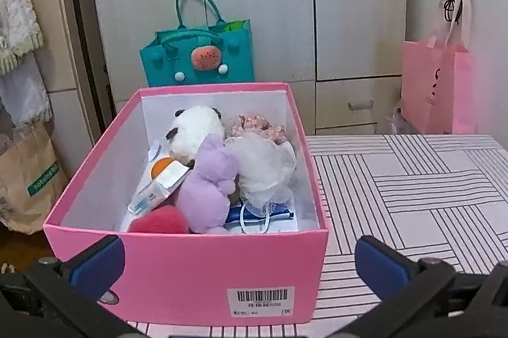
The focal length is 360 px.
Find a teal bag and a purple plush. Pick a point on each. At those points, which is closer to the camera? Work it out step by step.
Teal bag: at (165, 57), depth ≈ 94.4 cm
Purple plush: at (203, 194), depth ≈ 35.6 cm
Compare the depths: 35.6 < 94.4
Answer: purple plush
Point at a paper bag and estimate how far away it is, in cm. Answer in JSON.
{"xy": [23, 181], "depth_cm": 108.5}
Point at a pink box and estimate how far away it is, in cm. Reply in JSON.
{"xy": [176, 279], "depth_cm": 24.8}
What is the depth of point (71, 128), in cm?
136.4
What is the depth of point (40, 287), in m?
0.080
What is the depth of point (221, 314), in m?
0.269
